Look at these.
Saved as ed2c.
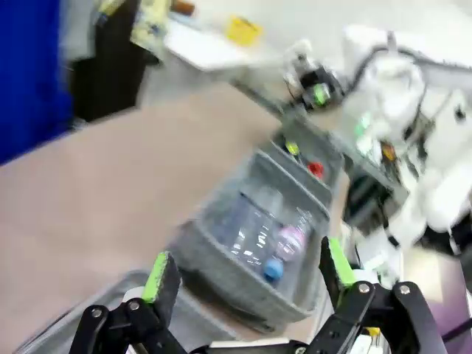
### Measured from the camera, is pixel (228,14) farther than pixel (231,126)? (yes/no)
yes

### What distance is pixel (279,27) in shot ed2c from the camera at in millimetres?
That's 2843 millimetres.

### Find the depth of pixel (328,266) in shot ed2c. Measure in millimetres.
It's roughly 120 millimetres from the lens.

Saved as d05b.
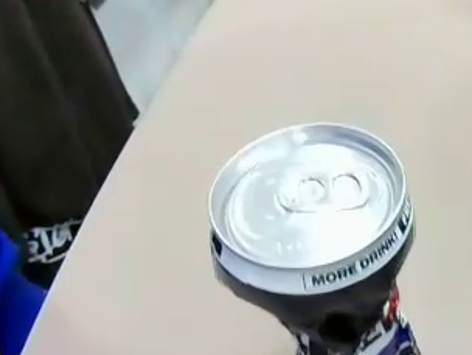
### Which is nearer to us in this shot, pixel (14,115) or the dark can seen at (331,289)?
The dark can seen at (331,289) sits closer.

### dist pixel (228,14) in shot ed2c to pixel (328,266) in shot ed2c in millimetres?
Roughly 2583 millimetres.

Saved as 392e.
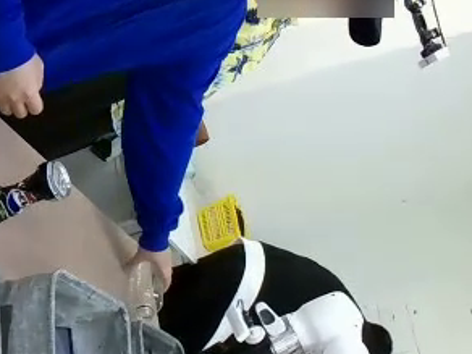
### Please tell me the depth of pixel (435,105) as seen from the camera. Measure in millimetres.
About 2808 millimetres from the camera.

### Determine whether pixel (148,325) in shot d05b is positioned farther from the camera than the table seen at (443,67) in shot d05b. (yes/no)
no

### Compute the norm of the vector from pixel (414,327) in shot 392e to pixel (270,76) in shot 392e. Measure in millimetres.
Roughly 1990 millimetres.

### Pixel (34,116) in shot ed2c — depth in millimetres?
The depth is 395 millimetres.

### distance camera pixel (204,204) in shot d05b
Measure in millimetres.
I'd say 339 millimetres.

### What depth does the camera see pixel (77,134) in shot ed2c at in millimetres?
I'd estimate 476 millimetres.

